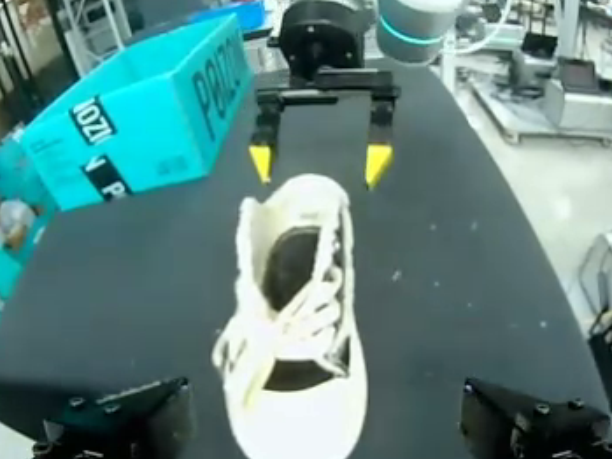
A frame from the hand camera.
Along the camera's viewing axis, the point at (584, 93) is 58 inches out.
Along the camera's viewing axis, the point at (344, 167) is 18 inches out.
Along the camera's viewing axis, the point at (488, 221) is 14 inches out.
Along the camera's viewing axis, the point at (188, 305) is 13 inches out.
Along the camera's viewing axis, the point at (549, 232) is 49 inches out.
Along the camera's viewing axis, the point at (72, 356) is 12 inches out.
